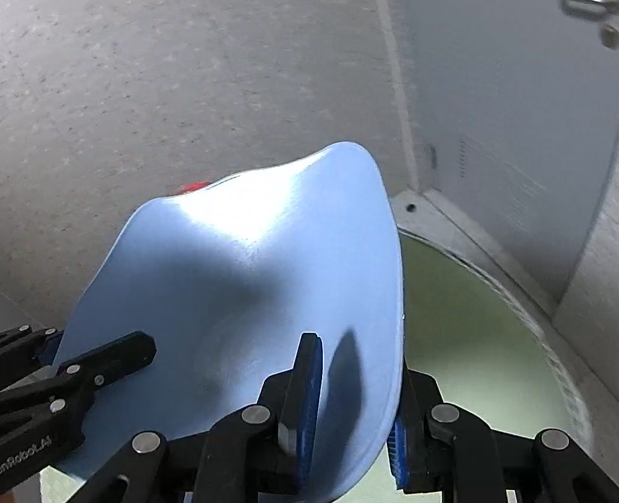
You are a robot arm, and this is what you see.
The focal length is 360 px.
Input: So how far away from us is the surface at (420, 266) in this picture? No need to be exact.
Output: Maybe 12 in.
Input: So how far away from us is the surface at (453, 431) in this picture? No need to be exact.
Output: Maybe 3 in.
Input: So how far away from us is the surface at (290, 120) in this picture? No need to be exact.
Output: Maybe 48 in.
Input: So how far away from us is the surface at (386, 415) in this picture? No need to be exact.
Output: Maybe 3 in.
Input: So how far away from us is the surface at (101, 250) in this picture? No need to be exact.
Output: Maybe 50 in.
